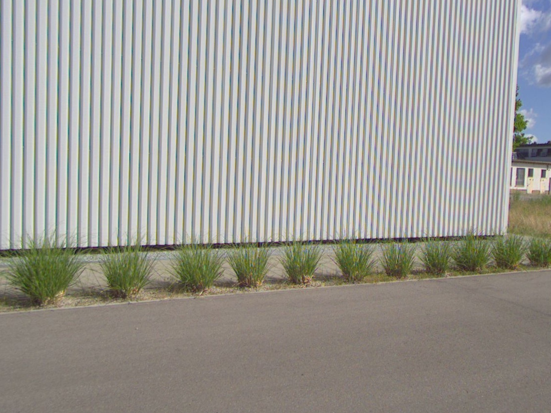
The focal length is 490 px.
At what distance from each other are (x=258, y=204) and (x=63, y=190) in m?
3.22

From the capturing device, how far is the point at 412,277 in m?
6.91

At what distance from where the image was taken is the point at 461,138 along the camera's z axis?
10809mm

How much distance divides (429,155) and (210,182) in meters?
5.01

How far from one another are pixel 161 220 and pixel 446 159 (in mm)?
6384

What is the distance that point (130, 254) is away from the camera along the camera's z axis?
5.32 m

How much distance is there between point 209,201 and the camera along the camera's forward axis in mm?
8189

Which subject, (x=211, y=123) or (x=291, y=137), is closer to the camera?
(x=211, y=123)

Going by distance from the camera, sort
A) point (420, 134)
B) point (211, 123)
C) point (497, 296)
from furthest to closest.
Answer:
point (420, 134), point (211, 123), point (497, 296)

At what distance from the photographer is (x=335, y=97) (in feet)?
30.3

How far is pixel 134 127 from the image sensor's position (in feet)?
24.8

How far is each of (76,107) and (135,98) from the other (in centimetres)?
88

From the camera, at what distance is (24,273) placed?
191 inches

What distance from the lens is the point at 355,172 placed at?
957 cm

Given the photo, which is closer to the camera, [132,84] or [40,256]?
[40,256]

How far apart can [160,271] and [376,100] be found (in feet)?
18.4

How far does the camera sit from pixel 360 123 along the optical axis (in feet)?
31.3

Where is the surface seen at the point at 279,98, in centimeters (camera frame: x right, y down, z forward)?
(8, -185, 865)

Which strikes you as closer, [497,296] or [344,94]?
[497,296]

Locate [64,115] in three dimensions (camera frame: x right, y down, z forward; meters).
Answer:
(-3.11, -1.29, 7.11)

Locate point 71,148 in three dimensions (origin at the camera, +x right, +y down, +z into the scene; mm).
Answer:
(-3011, -826, 7146)

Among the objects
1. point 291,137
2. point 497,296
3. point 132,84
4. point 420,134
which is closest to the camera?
point 497,296

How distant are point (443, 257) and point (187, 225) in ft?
13.3
